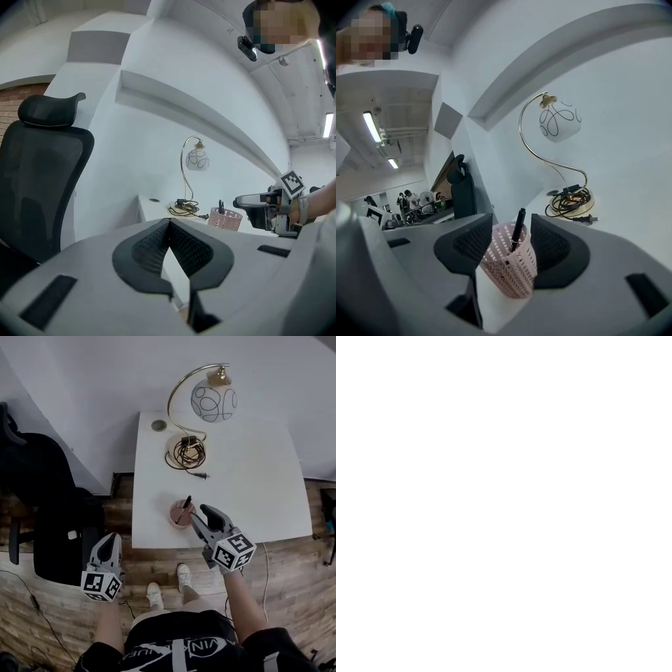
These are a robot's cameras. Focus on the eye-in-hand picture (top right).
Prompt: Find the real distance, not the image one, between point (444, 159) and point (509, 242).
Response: 1761 mm

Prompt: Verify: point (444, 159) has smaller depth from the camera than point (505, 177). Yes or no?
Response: no

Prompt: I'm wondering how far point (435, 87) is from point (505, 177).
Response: 1351 mm

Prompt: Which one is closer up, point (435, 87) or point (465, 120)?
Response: point (465, 120)

